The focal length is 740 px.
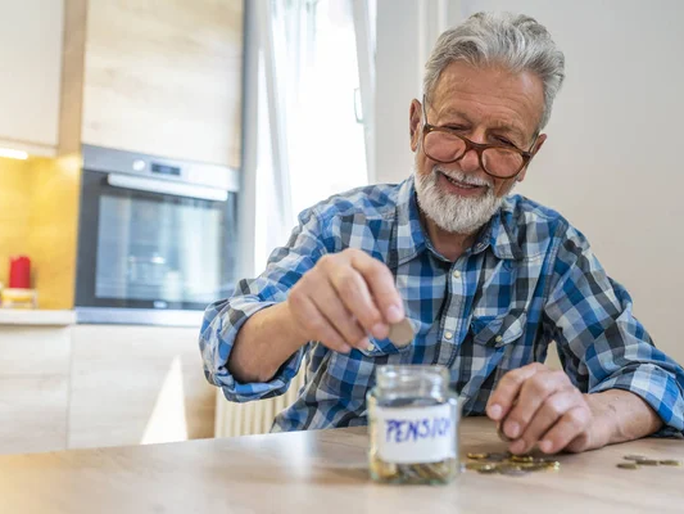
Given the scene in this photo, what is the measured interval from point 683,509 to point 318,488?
29cm

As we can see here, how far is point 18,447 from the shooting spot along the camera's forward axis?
2.32 meters

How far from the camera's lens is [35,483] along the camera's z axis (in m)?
0.61

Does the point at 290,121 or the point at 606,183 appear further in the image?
the point at 290,121

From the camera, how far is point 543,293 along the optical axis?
136 cm

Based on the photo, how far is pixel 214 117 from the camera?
2.93m

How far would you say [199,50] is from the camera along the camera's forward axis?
2.91m

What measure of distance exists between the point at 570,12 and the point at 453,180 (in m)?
0.68

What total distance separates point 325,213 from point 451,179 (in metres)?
0.24

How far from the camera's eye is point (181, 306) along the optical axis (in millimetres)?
2788

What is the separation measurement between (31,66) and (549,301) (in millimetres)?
2136

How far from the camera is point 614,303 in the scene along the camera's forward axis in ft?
4.21

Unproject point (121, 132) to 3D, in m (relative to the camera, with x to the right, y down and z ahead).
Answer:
(-0.80, -0.45, 2.65)

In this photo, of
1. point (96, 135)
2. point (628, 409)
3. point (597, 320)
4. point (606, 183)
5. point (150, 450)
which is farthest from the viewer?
point (96, 135)

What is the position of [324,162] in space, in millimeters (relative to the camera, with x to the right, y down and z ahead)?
(-70, -366, 2854)

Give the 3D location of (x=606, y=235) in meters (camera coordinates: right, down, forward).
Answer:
(0.57, -0.05, 1.59)

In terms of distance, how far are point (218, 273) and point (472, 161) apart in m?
1.79

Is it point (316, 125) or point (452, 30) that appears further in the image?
point (316, 125)

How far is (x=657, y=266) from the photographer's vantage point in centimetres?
151

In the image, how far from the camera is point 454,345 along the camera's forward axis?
51.1 inches

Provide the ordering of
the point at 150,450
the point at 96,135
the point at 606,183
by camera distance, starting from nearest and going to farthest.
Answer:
the point at 150,450
the point at 606,183
the point at 96,135

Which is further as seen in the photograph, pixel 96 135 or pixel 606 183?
pixel 96 135

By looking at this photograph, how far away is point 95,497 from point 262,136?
2484 millimetres
